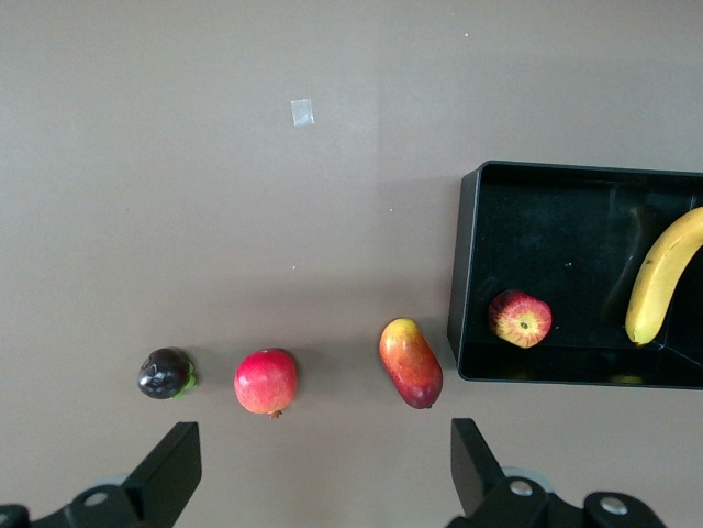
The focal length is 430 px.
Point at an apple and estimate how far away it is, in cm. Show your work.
Position in the image: (519, 318)
Edges: (489, 304), (547, 332)
Size in the image = sqrt((547 - 489)^2 + (332 - 304)^2) = 64 px
Real size: about 7.5 cm
Depth = focal length * real size / size in the image = 430 * 7.5 / 64 = 50.4 cm
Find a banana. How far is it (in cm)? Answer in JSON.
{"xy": [677, 244], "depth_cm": 51.4}
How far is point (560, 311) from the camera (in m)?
0.565
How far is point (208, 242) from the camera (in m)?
0.545
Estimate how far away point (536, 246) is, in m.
0.548
